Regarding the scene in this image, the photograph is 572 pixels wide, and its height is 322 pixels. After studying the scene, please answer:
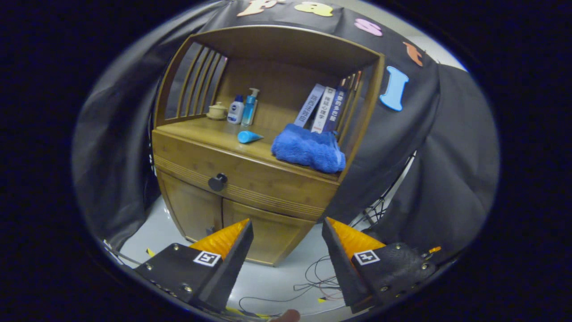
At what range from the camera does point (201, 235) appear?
1.651 feet

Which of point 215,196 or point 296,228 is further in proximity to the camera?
point 296,228

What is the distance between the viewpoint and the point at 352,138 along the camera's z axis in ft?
1.028

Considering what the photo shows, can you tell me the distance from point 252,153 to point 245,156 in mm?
18

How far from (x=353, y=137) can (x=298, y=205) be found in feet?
0.765

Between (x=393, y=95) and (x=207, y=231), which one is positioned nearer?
(x=207, y=231)

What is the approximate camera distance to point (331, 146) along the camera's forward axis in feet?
1.089

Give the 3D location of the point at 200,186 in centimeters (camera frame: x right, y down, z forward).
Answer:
(-24.5, 6.3, 35.2)

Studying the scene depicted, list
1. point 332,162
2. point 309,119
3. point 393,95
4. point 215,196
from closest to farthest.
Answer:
point 332,162
point 215,196
point 309,119
point 393,95

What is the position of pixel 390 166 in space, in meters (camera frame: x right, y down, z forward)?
(0.638, -0.005, 0.766)

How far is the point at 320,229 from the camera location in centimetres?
104.5

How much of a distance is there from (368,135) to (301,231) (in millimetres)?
615

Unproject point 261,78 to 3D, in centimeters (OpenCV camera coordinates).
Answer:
(-12.2, -44.8, 53.1)

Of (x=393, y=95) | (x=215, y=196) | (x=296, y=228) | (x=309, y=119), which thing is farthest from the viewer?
(x=393, y=95)

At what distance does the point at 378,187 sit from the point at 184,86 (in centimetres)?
122.0

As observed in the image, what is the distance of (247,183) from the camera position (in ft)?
1.103

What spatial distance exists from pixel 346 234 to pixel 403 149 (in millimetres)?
906

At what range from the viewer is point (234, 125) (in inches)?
21.11

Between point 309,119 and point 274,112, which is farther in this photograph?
point 274,112

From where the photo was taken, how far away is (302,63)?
46.7cm

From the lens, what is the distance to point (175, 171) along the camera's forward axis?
1.088ft

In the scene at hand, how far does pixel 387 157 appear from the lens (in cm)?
72.7

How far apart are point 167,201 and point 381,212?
54.66 inches
